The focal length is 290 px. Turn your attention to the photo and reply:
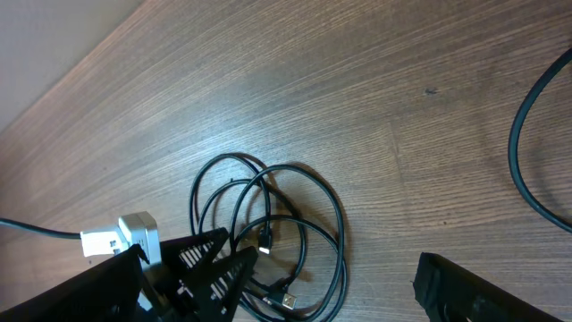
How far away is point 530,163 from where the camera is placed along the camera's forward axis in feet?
0.702

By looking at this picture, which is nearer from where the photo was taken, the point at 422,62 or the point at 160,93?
the point at 422,62

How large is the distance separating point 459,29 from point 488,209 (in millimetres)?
146

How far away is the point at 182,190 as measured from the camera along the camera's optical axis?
0.405m

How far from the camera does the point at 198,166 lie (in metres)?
0.387

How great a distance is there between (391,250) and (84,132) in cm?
55.4

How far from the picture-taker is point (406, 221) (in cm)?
26.0

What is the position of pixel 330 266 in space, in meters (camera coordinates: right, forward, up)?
(0.049, 0.299, -0.110)

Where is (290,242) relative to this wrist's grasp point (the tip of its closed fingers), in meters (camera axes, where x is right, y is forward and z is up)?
(0.008, 0.228, -0.057)

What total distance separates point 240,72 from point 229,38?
47 millimetres

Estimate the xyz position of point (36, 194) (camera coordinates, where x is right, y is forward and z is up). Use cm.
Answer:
(-55.9, 65.0, -7.7)

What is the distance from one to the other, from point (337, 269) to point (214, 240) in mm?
142

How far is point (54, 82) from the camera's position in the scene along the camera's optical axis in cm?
57.5

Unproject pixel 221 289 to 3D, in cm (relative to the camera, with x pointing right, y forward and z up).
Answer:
(-5.8, 27.2, -12.2)

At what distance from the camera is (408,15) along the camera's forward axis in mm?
250

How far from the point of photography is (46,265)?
0.640 metres

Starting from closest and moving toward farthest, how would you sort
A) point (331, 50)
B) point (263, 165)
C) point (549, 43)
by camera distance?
1. point (549, 43)
2. point (331, 50)
3. point (263, 165)

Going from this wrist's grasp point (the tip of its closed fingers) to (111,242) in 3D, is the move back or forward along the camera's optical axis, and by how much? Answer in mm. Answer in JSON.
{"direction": "forward", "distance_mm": 134}

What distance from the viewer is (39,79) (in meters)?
0.557

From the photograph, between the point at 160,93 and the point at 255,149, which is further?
the point at 160,93

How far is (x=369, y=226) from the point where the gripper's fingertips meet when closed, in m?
0.202

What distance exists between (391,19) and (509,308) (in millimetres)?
257

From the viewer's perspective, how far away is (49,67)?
1.747ft

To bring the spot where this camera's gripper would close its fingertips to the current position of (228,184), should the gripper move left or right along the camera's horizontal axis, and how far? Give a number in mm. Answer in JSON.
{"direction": "left", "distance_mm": 67}

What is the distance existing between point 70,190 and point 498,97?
693 millimetres

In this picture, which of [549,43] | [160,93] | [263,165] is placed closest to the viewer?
[549,43]

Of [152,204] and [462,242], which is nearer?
[462,242]
